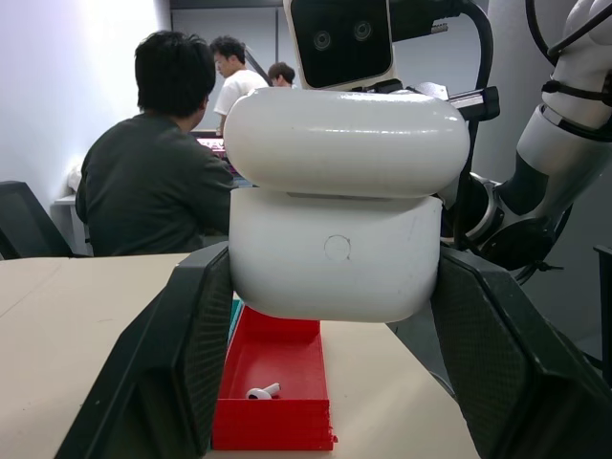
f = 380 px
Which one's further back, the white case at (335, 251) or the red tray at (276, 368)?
The red tray is more distant.

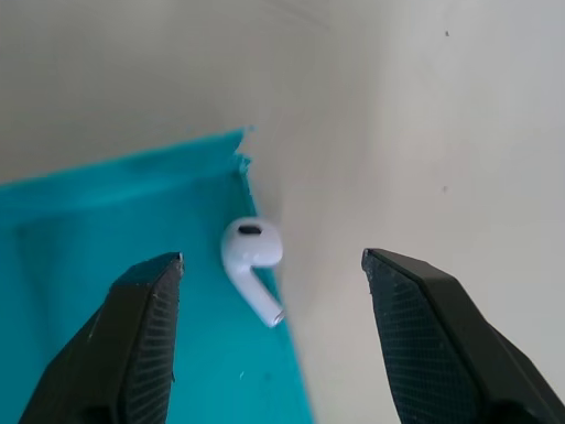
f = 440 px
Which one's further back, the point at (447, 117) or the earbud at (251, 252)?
The point at (447, 117) is more distant.

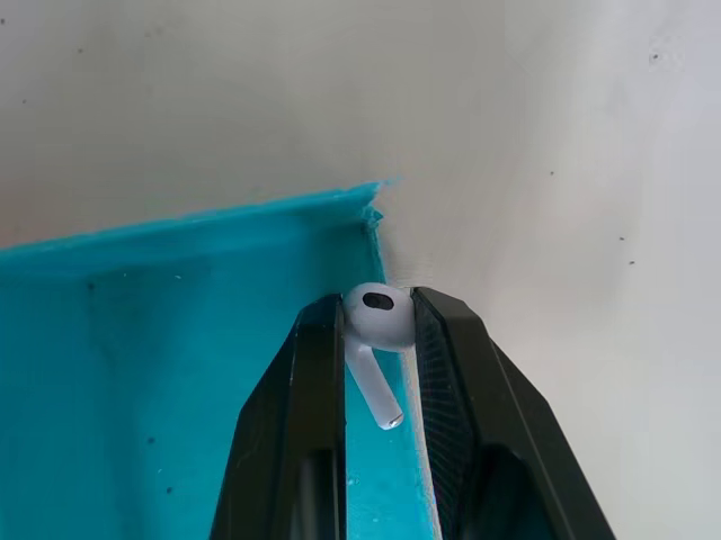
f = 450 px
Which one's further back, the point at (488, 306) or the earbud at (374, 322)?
The point at (488, 306) is more distant.

